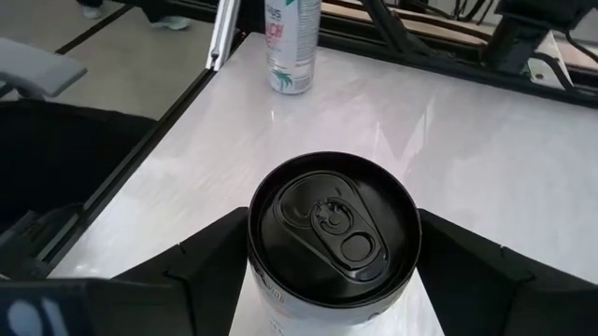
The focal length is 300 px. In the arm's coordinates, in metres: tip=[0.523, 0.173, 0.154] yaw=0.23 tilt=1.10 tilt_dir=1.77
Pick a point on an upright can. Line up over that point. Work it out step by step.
Upright can: at (333, 229)
Where the gripper would land: (331, 220)
Error right in the picture ≈ -0.001 m
Error up in the picture ≈ -0.009 m
Picture right, in the arm's axes = (cos(yaw), sin(yaw)) = (cos(0.23), sin(0.23)) = (0.974, 0.228)
Picture up, in the arm's axes = (-sin(yaw), cos(yaw)) = (-0.228, 0.974)
Move = error right * picture right + error up * picture up = -0.001 * (0.974, 0.228) + (-0.009) * (-0.228, 0.974) = (0.001, -0.009) m
Target = tip + move = (0.523, 0.173) + (0.001, -0.009) = (0.524, 0.164) m
Distance to move = sqrt(0.001^2 + (-0.009)^2) = 0.009 m
Lined up already (within 0.02 m)? 0.009 < 0.02, so yes
